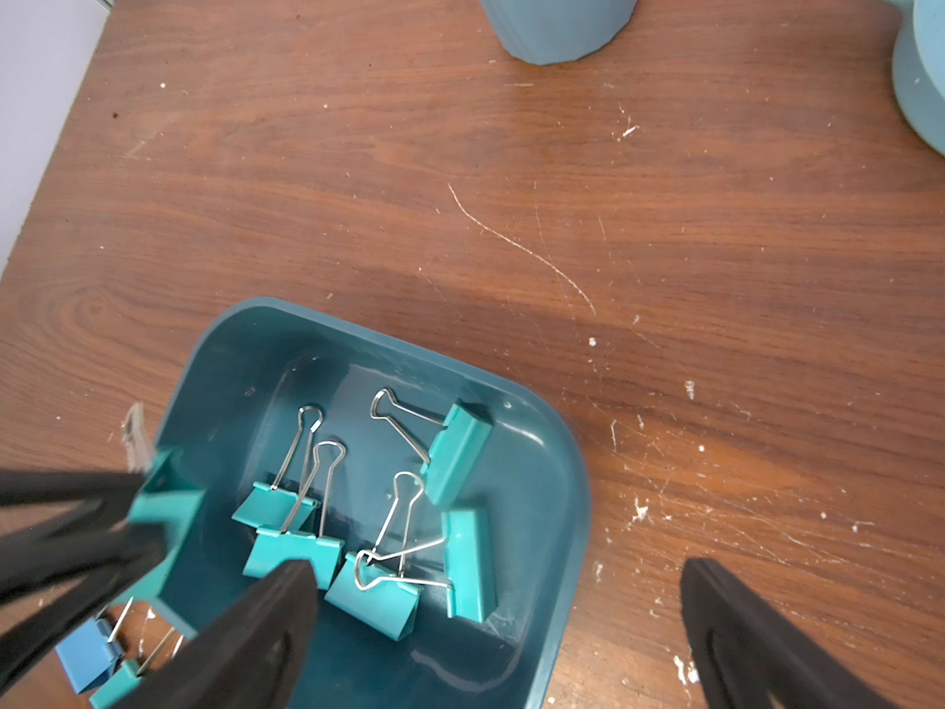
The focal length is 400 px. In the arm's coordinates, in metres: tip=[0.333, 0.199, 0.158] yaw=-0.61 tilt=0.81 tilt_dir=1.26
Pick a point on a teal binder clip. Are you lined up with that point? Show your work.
Teal binder clip: pixel (449, 459)
Where the gripper would land if it went straight down: (556, 532)
Offset right in the picture ≈ -0.058 m
Offset up in the picture ≈ 0.036 m
Picture right, in the arm's axes = (cos(yaw), sin(yaw)) = (cos(-0.61), sin(-0.61)) = (0.820, -0.573)
Picture up, in the arm's axes = (-sin(yaw), cos(yaw)) = (0.573, 0.820)
Move = offset right × picture right + offset up × picture up = -0.058 × (0.820, -0.573) + 0.036 × (0.573, 0.820) = (-0.027, 0.063) m
New position = tip + move = (0.333, 0.199) + (-0.027, 0.063) = (0.306, 0.262) m
Distance to move = √((-0.027)² + 0.063²) = 0.069 m
Lined up (within 0.02 m)? 0.069 ≥ 0.02, so no
